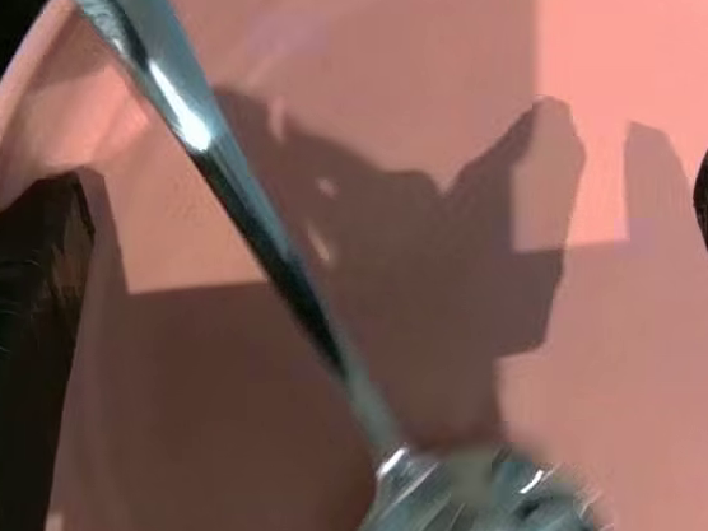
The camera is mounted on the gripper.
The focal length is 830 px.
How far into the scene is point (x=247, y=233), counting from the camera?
0.139m
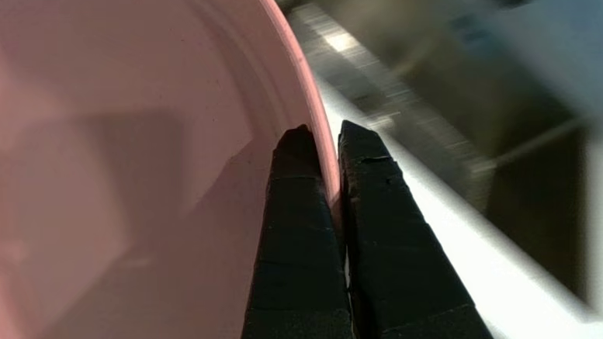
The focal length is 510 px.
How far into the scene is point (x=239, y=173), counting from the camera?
0.159m
